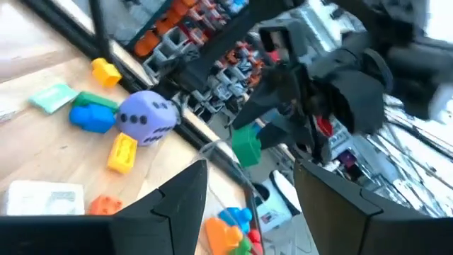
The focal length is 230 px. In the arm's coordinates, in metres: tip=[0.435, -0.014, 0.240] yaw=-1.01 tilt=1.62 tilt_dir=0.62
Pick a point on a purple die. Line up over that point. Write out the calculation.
Purple die: at (146, 114)
Spot straight below the gripper: below the picture
Gap right in the picture: about -0.077 m
Gap up in the picture: about 0.294 m
Picture right, in the arm's axes = (cos(yaw), sin(yaw)) = (cos(-1.01), sin(-1.01)) = (0.532, -0.847)
Picture up, in the arm's axes = (-sin(yaw), cos(yaw)) = (0.847, 0.532)
Move = gap right * picture right + gap up * picture up = -0.077 * (0.532, -0.847) + 0.294 * (0.847, 0.532) = (0.208, 0.222) m
New position = tip + move = (0.435, -0.014) + (0.208, 0.222) = (0.643, 0.208) m
Length of the move = sqrt(0.208^2 + 0.222^2) = 0.304 m
Lined up before moving (within 0.02 m)? 0.304 >= 0.02, so no
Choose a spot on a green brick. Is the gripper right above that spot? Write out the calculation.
Green brick: at (87, 98)
Spot straight below the gripper: below the picture
Gap right in the picture: about -0.158 m
Gap up in the picture: about 0.261 m
Picture right, in the arm's axes = (cos(yaw), sin(yaw)) = (cos(-1.01), sin(-1.01)) = (0.532, -0.847)
Picture up, in the arm's axes = (-sin(yaw), cos(yaw)) = (0.847, 0.532)
Move = gap right * picture right + gap up * picture up = -0.158 * (0.532, -0.847) + 0.261 * (0.847, 0.532) = (0.137, 0.273) m
New position = tip + move = (0.435, -0.014) + (0.137, 0.273) = (0.572, 0.259) m
Length of the move = sqrt(0.137^2 + 0.273^2) = 0.305 m
Lined up (within 0.02 m)? 0.305 >= 0.02, so no
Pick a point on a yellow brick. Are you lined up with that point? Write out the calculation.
Yellow brick: at (122, 158)
Spot straight below the gripper: below the picture
Gap right in the picture: about -0.051 m
Gap up in the picture: about 0.231 m
Picture right, in the arm's axes = (cos(yaw), sin(yaw)) = (cos(-1.01), sin(-1.01)) = (0.532, -0.847)
Picture up, in the arm's axes = (-sin(yaw), cos(yaw)) = (0.847, 0.532)
Move = gap right * picture right + gap up * picture up = -0.051 * (0.532, -0.847) + 0.231 * (0.847, 0.532) = (0.169, 0.166) m
New position = tip + move = (0.435, -0.014) + (0.169, 0.166) = (0.604, 0.152) m
Length of the move = sqrt(0.169^2 + 0.166^2) = 0.237 m
Lined up (within 0.02 m)? 0.237 >= 0.02, so no
